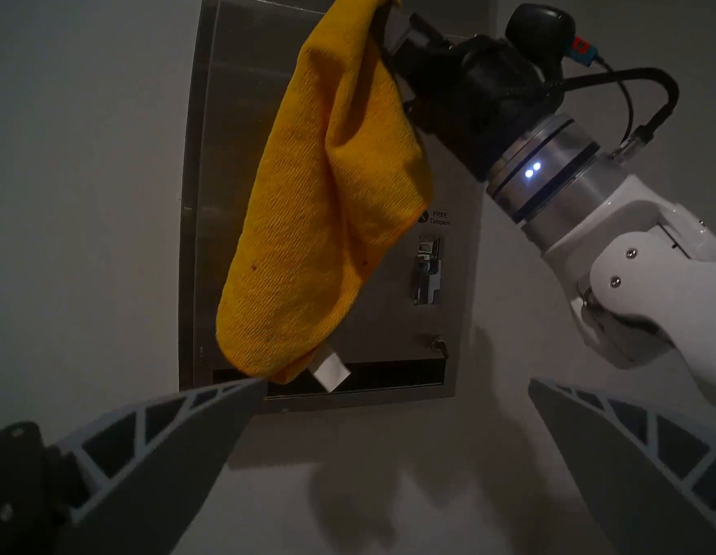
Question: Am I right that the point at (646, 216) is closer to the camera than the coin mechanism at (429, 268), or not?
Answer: Yes.

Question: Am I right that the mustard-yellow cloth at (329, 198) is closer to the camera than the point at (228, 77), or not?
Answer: Yes.

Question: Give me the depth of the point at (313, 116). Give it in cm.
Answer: 25.2 cm.

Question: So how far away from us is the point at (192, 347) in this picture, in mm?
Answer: 383 mm.

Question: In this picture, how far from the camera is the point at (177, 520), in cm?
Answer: 7.8 cm.

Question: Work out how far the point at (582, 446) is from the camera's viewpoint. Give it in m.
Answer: 0.082 m.

